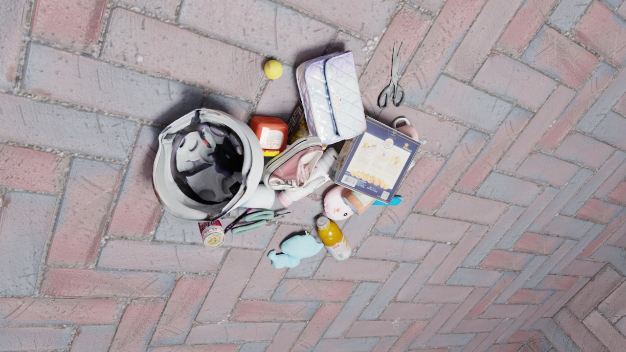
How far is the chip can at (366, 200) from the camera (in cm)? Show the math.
Edge pixels: (343, 198), (415, 163)
Physical span across the view ≈ 22.1 cm
Span in pixels = √((415 - 343)² + (198 - 163)²) = 80 px
Focal length ≈ 450 px
Distance = focal length · physical span / span in pixels = 450 · 22.1 / 80 = 124.3 cm
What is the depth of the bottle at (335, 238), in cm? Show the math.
Edge pixels: (318, 217), (346, 259)
Physical span across the view ≈ 15.4 cm
Span in pixels = √((346 - 318)² + (259 - 217)²) = 50 px
Distance = focal length · physical span / span in pixels = 450 · 15.4 / 50 = 138.6 cm
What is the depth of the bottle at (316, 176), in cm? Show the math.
Edge pixels: (283, 205), (338, 155)
Physical span across the view ≈ 19.6 cm
Span in pixels = √((338 - 283)² + (205 - 155)²) = 74 px
Distance = focal length · physical span / span in pixels = 450 · 19.6 / 74 = 119.2 cm
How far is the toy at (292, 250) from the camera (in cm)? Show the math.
Edge pixels: (272, 265), (315, 238)
Physical span across the view ≈ 15.3 cm
Span in pixels = √((315 - 272)² + (265 - 238)²) = 51 px
Distance = focal length · physical span / span in pixels = 450 · 15.3 / 51 = 135.0 cm
